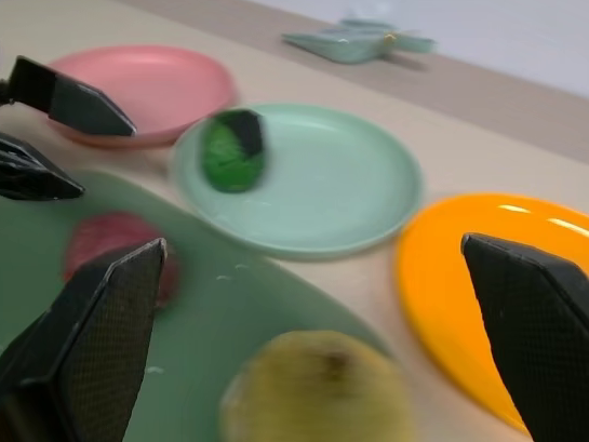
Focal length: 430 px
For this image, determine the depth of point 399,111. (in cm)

Around 46.4 centimetres.

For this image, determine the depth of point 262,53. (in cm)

Around 55.9 centimetres.

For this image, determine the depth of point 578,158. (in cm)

Around 42.1 centimetres.

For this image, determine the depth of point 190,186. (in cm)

Around 32.1 centimetres.

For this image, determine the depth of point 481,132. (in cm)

Around 44.6 centimetres.

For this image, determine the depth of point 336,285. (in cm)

Around 26.7 centimetres.

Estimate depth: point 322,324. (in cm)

24.3 centimetres from the camera.

